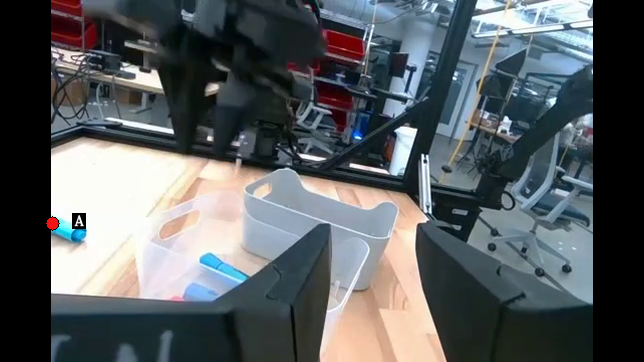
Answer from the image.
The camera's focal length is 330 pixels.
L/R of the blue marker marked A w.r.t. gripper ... left
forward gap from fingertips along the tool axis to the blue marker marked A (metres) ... 0.226
